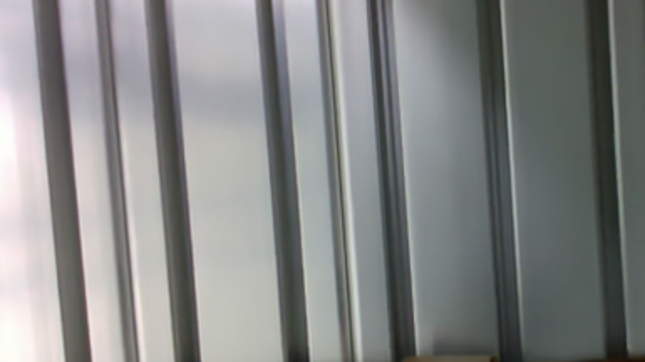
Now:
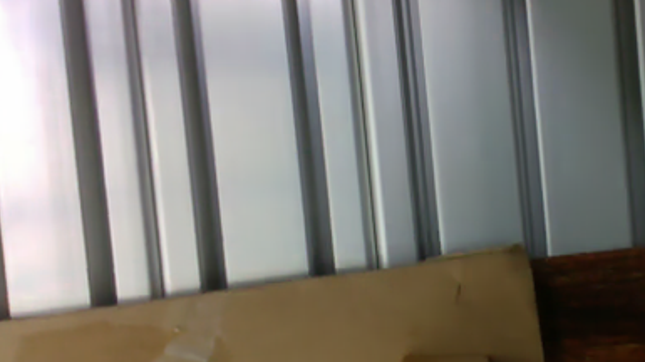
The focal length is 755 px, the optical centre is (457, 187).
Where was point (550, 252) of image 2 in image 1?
[524, 361]
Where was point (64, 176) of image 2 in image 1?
[44, 276]
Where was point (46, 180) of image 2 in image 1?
[25, 279]
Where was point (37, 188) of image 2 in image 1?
[17, 287]
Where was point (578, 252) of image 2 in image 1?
[552, 361]
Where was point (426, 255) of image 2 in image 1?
[403, 356]
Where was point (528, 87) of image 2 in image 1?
[507, 198]
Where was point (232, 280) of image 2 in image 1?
out of view
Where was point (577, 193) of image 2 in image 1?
[552, 303]
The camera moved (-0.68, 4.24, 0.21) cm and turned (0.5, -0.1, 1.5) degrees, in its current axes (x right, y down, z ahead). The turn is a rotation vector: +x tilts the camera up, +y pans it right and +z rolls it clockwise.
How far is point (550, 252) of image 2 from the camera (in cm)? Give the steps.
Same point in image 1: (524, 361)
Lens distortion: small
With the camera's turn undone = (524, 361) rotated by (-0.5, 0.1, -1.5) degrees = (530, 366)
Shift in y = 366 - 252 = 114 px
Pixels from centre = 366 - 187 = 179 px
Depth = (focal length * move down - pixels from centre * move ahead) / shift = (755 * 4.24 - 179 * 0.21) / 114 = (3201.2 - 37.59) / 114 = 3163.61 / 114 = 27.8 cm
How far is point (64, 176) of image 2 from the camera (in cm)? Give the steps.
Same point in image 1: (44, 276)
Lens distortion: small
With the camera's turn undone = (44, 276) rotated by (-0.5, 0.1, -1.5) degrees = (48, 293)
Shift in y = 293 - 176 = 117 px
Pixels from centre = 293 - 187 = 106 px
Depth = (focal length * move down - pixels from centre * move ahead) / shift = (755 * 4.24 - 106 * 0.21) / 117 = (3201.2 - 22.26) / 117 = 3178.94 / 117 = 27.2 cm
